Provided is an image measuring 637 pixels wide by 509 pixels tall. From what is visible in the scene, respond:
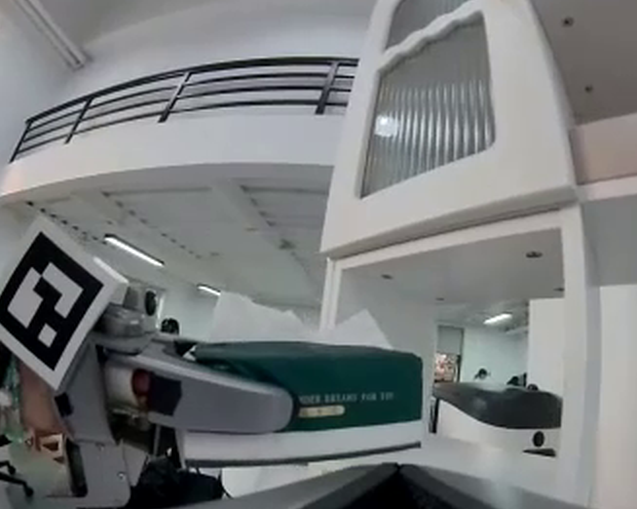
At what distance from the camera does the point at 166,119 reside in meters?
2.794

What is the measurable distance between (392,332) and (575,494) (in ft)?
1.021

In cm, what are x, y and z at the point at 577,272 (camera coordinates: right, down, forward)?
(17.1, 0.3, 15.0)

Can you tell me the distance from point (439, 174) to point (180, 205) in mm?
3507

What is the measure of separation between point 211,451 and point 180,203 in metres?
3.526

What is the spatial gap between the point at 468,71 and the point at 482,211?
18.9 cm

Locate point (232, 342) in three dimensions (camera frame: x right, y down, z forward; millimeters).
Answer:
(-62, 59, 205)

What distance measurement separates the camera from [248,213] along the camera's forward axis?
124.15 inches

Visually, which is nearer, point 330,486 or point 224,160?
point 330,486

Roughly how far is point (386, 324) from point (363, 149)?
0.241 meters

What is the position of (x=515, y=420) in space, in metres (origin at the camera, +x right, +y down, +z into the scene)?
(0.603, 0.508, 0.681)

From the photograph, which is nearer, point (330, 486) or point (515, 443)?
point (330, 486)

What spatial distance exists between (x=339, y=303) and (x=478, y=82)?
29.4 centimetres

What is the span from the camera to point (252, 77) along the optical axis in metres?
2.735

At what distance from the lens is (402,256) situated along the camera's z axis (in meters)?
0.295

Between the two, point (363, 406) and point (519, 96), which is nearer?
point (363, 406)

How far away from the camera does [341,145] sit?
43.8 centimetres

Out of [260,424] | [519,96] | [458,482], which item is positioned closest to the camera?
[458,482]

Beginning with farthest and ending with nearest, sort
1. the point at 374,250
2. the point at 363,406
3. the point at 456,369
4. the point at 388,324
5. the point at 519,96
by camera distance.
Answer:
the point at 456,369 → the point at 388,324 → the point at 374,250 → the point at 519,96 → the point at 363,406

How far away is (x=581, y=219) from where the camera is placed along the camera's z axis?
159 mm

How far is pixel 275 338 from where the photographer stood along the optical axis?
22.1 cm

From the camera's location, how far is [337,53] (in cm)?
265.2

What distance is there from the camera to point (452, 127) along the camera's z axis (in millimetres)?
280
